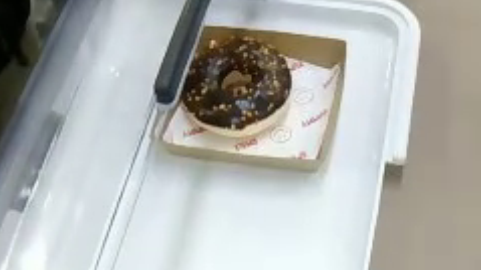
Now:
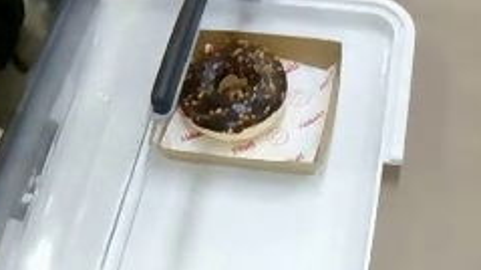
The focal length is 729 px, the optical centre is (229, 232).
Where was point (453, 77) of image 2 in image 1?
[458, 79]
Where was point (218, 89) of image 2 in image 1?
[222, 85]
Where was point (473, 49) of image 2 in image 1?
[478, 51]
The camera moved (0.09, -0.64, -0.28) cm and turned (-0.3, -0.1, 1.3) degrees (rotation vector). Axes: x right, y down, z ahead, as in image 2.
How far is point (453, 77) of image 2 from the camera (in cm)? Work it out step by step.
In image 1: (458, 79)
Lens distortion: too large to triangulate
Estimated depth: about 62.4 cm
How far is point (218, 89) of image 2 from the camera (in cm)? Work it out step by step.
In image 1: (222, 85)
Lens distortion: small
Without the rotation = (222, 85) rotated by (0.3, 0.1, -1.3) degrees = (220, 81)
Disparity in y = 81 - 89 = -8 px, too small to triangulate
Estimated depth: about 60.6 cm
